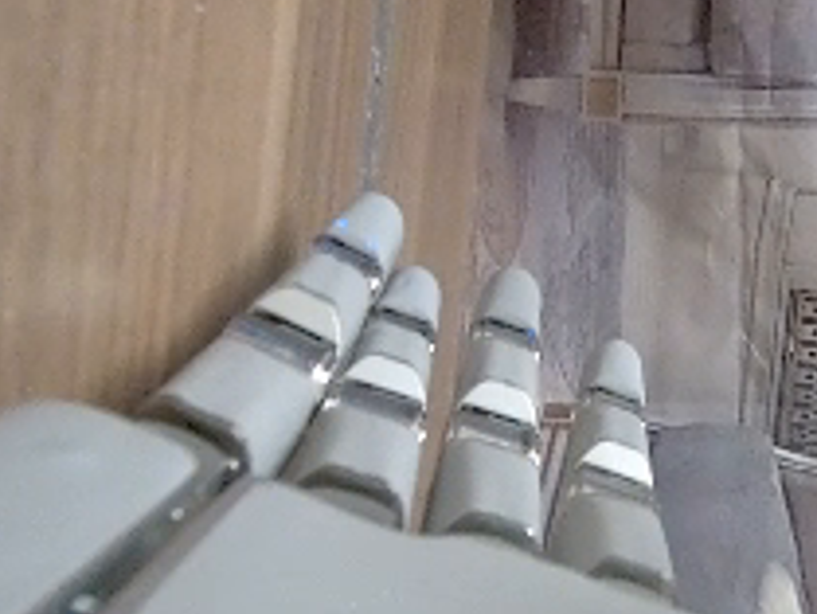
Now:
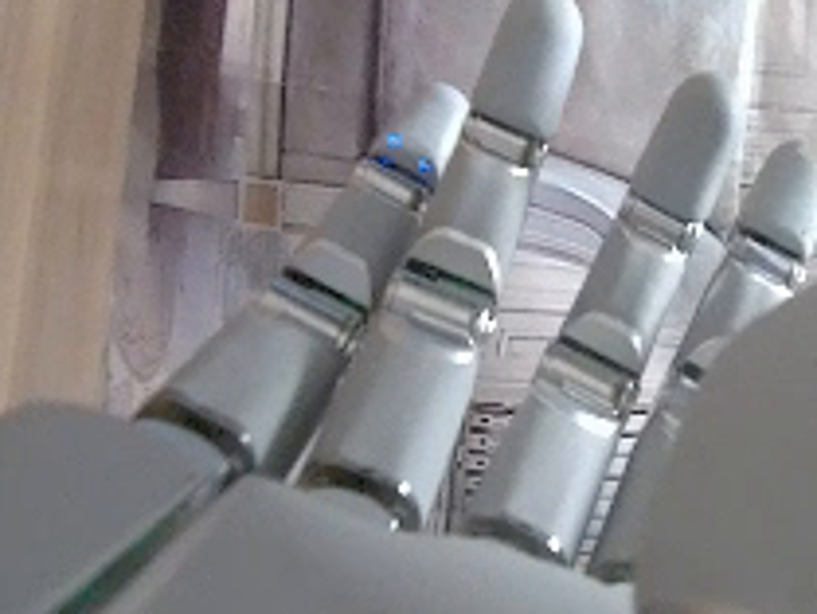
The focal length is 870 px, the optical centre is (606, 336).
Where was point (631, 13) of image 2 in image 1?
out of view
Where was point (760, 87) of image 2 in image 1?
out of view
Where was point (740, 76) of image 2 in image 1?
out of view
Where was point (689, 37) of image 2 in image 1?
out of view
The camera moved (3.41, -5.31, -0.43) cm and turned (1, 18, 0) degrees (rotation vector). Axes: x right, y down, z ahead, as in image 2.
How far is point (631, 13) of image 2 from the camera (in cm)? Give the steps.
Match in image 1: out of view, so can't triangulate
Depth ≈ 56.3 cm
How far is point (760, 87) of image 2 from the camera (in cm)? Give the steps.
Match in image 1: out of view, so can't triangulate
Depth ≈ 59.2 cm
